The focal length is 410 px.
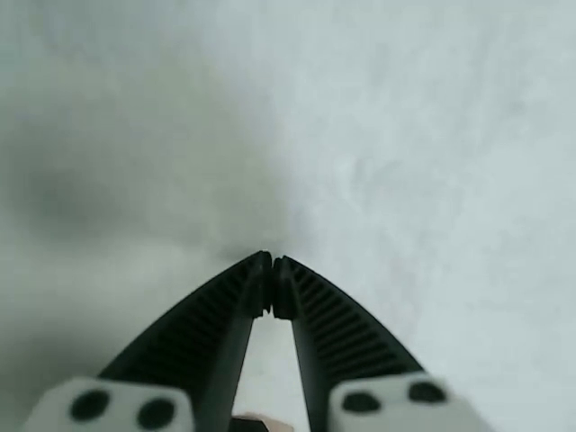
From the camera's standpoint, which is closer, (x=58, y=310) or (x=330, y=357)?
(x=330, y=357)

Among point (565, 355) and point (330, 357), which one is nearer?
point (330, 357)

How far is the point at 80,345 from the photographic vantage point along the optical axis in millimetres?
154

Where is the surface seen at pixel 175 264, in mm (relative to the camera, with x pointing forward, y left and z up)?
(138, 36, -18)

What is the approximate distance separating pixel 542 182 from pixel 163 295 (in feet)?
0.420

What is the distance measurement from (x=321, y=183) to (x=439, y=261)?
49 millimetres

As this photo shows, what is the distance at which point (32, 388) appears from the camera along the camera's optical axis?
16.3cm

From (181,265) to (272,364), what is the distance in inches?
2.18

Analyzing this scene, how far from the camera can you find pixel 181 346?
3.55 inches

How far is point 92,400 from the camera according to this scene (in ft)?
0.240

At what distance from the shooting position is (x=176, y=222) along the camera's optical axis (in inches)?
5.18

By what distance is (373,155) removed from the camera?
0.399ft

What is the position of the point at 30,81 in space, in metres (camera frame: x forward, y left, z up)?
(0.115, 0.071, 0.036)

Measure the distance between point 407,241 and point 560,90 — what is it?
0.197 feet

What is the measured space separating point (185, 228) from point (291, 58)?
0.061 metres

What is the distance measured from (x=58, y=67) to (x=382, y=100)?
90 millimetres

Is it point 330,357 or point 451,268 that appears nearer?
point 330,357

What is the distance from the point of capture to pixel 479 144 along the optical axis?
12.0 centimetres

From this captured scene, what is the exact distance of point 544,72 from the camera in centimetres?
11.0

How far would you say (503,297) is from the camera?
143mm

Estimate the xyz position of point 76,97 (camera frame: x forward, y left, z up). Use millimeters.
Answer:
(117, 59, 32)
